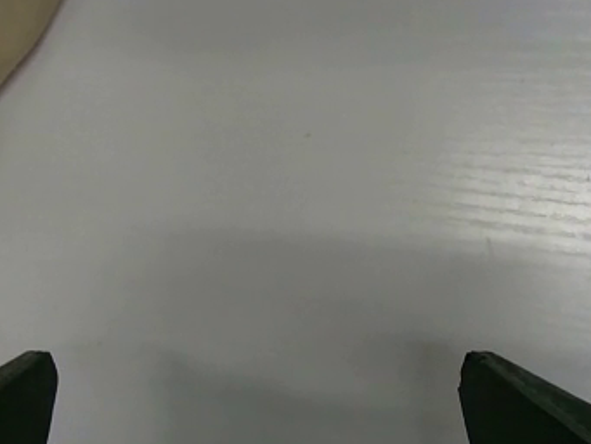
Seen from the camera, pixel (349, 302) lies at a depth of 20.2 centimetres.
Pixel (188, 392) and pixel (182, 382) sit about 0.4 centimetres from each other.
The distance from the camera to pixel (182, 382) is 21.4 centimetres.
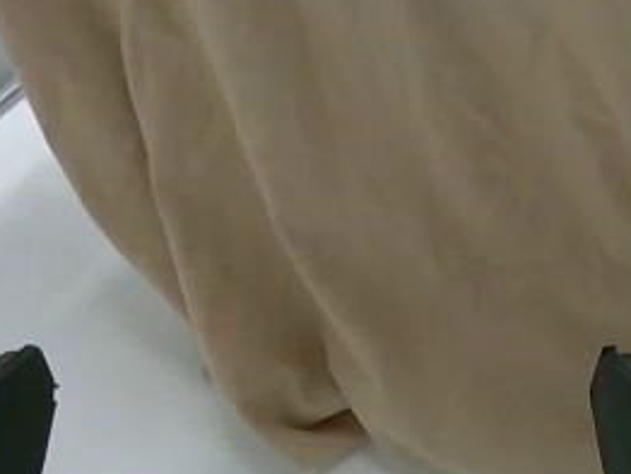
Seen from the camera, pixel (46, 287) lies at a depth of 60.4 centimetres.
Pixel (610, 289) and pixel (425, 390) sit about 10.6 centimetres from each other.
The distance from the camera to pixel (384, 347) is 44.3 centimetres.
